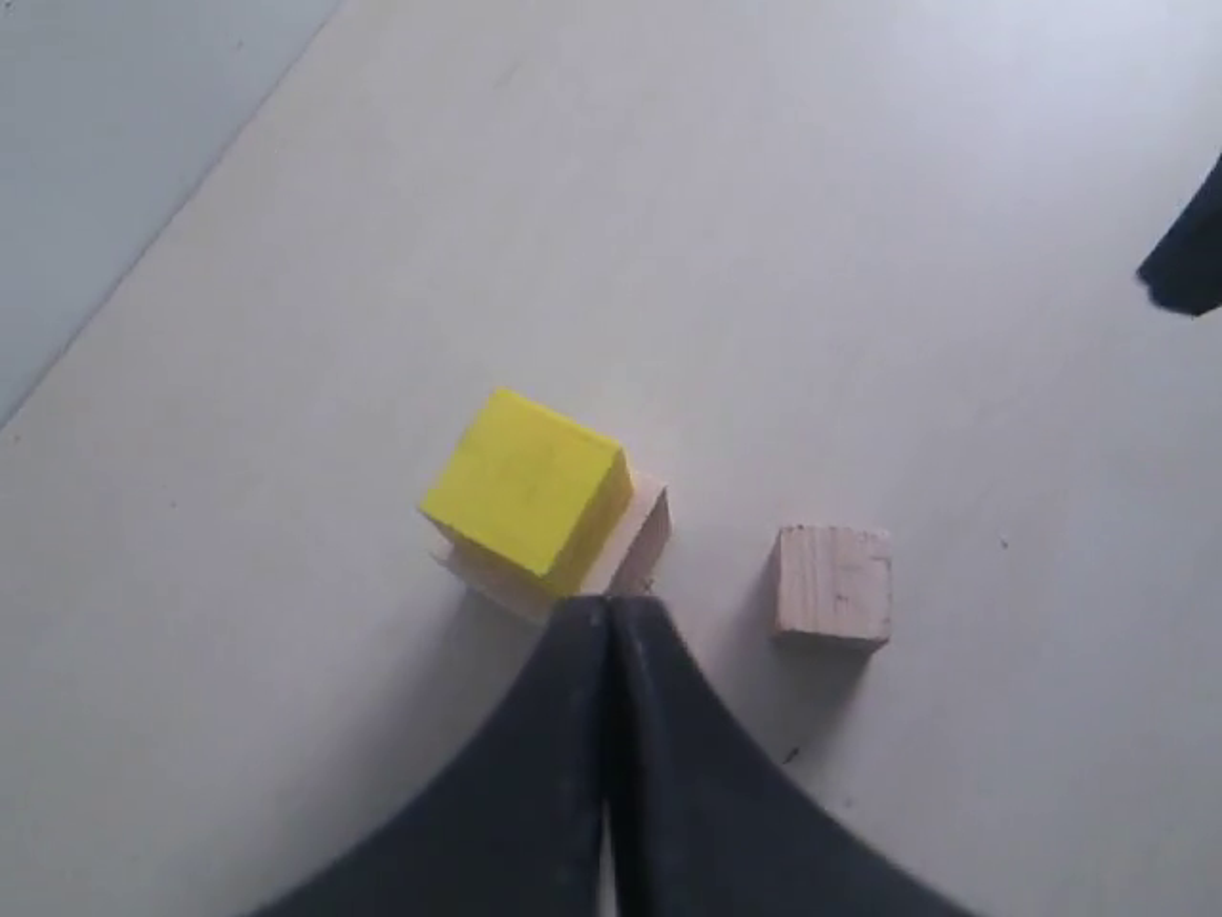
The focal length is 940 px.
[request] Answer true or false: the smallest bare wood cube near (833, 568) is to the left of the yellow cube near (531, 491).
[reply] False.
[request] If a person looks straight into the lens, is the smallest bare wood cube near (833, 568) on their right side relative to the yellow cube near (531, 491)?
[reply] No.
